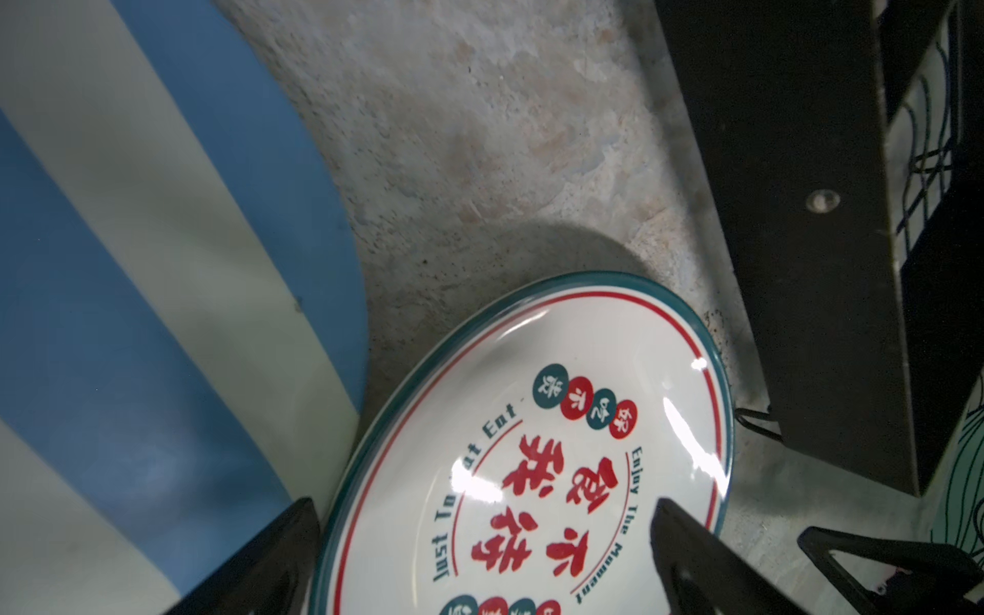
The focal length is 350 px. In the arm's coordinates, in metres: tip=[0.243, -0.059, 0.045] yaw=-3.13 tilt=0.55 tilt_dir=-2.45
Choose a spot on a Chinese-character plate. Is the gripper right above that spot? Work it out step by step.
Chinese-character plate: at (558, 417)
Where the gripper would land: (444, 458)
Offset right in the picture ~ 0.052 m
Offset up in the picture ~ 0.002 m
Picture right, in the arm's axes = (cos(yaw), sin(yaw)) = (cos(-3.13), sin(-3.13)) = (-1.000, -0.012)
Picture up, in the arm's axes = (-sin(yaw), cos(yaw)) = (0.012, -1.000)
Move = offset right * picture right + offset up * picture up = 0.052 * (-1.000, -0.012) + 0.002 * (0.012, -1.000) = (-0.052, -0.003) m
New position = tip + move = (0.243, -0.059) + (-0.052, -0.003) = (0.191, -0.062) m
Length of the move = sqrt((-0.052)**2 + (-0.003)**2) = 0.052 m
Lined up (within 0.02 m)? 0.052 >= 0.02, so no
